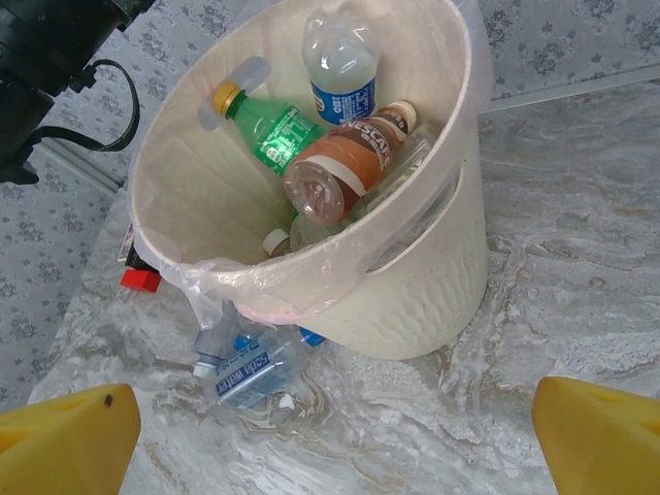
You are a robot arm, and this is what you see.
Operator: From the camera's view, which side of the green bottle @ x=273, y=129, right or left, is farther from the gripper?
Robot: left
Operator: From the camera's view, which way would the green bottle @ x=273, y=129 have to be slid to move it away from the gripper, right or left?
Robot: left
